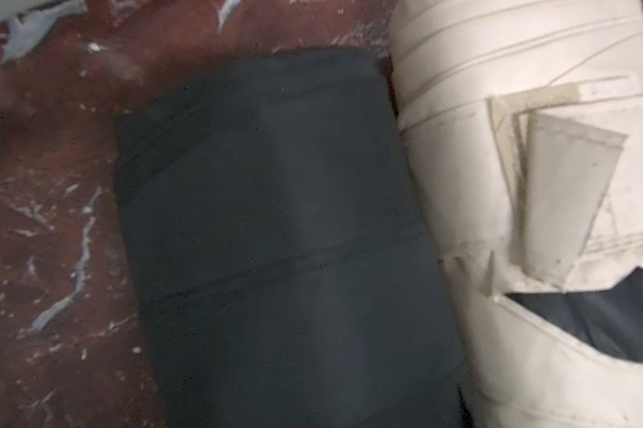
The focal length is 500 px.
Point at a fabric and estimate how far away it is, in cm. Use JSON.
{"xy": [296, 311], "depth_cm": 9.1}
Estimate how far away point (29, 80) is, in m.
0.14
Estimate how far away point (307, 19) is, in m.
0.15
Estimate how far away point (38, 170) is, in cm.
13.2
